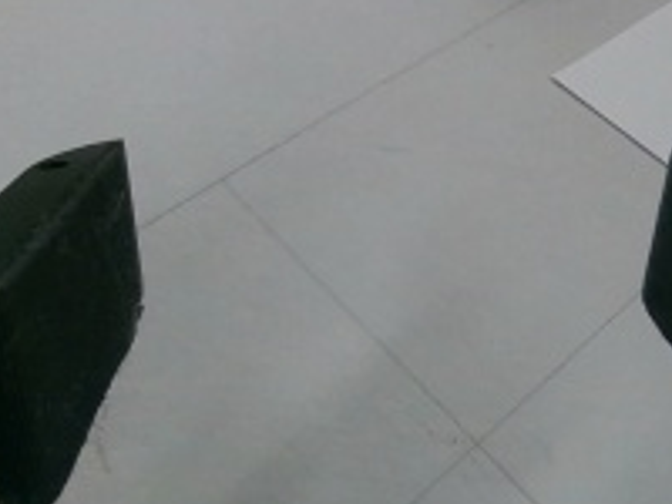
1. How far back from the lens is pixel (92,48)? [mm] Return JSON.
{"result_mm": 218}
2. How far back from the lens is pixel (25,52)? [mm] Return JSON.
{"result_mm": 216}
3. How far back from the lens is pixel (119,246)? [mm] Return JSON.
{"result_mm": 102}
4. How far back from the lens is pixel (549,267)? [mm] Return JSON.
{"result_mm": 179}
5. How far back from the lens is pixel (109,58)? [mm] Return JSON.
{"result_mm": 216}
